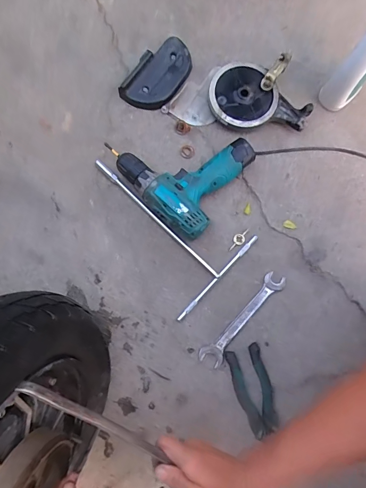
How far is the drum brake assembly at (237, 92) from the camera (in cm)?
62.4
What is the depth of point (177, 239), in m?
0.583
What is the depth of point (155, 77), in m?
0.615
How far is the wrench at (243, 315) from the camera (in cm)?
57.1
